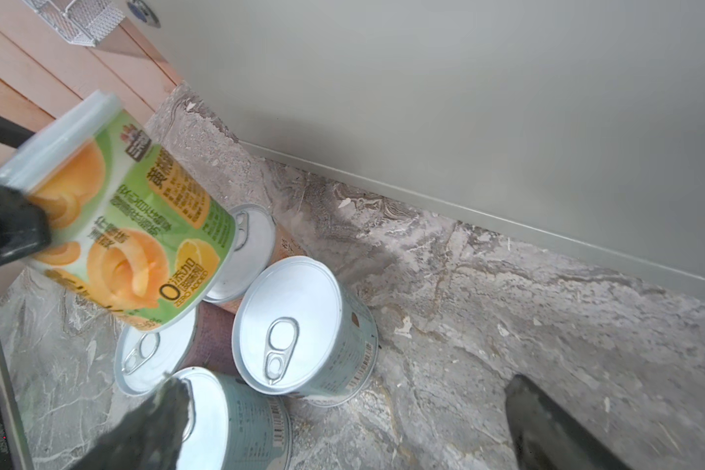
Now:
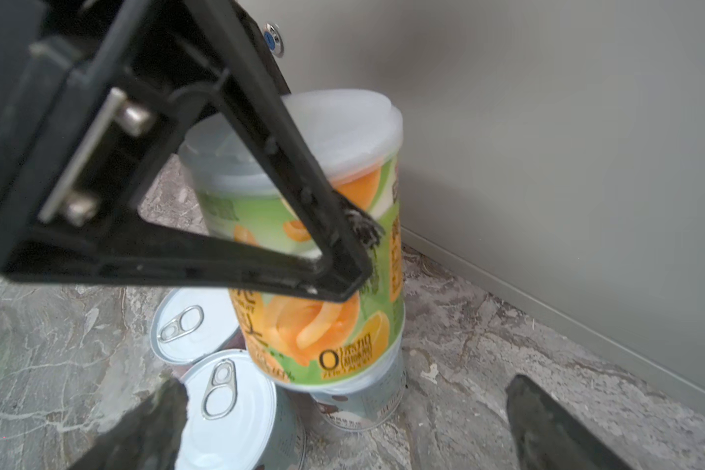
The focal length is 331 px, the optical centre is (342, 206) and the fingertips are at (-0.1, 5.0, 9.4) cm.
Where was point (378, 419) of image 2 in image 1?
[351, 391]
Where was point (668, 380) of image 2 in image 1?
[666, 274]
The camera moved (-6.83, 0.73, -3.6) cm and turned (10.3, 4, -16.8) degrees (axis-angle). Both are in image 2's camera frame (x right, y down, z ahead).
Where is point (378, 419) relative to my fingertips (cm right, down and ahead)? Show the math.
In image 1: (351, 391)
Lens distortion: small
With the camera's turn undone = (351, 391) rotated by (-10.3, -4, 16.8) degrees = (257, 470)
Shift in x = 257 - 378 = -121 px
Pixels from centre = 257 - 342 = -85 px
Depth = (focal length × move right - pixels from centre × move ahead) / shift = (331 × (-6.83) - (-85) × (-3.6)) / (-121) = (-2260.73 - 306) / (-121) = -2566.73 / (-121) = 21.2 cm
Right of the camera ≈ 2.4 cm
Down from the camera ≈ 12.8 cm
Offset = (right, down, depth) - fingertips = (2.4, 12.8, 21.2) - (-0.1, 5.0, 9.4) = (2.5, 7.8, 11.8) cm
If I closed now, would that point be between the fingertips? no
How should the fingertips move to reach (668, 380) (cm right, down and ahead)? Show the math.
In image 1: (666, 274)
Lens distortion: small
With the camera's turn undone = (666, 274) rotated by (-10.3, -4, 16.8) degrees = (605, 423)
Shift in x = 605 - 668 = -63 px
Pixels from centre = 605 - 342 = 263 px
Depth = (focal length × move right - pixels from centre × move ahead) / shift = (331 × (-6.83) - 263 × (-3.6)) / (-63) = (-2260.73 - (-946.8)) / (-63) = -1313.93 / (-63) = 20.9 cm
Right of the camera ≈ 20.8 cm
Down from the camera ≈ 10.2 cm
Offset = (right, down, depth) - fingertips = (20.8, 10.2, 20.9) - (-0.1, 5.0, 9.4) = (20.9, 5.2, 11.5) cm
If I closed now, would that point be between the fingertips? no
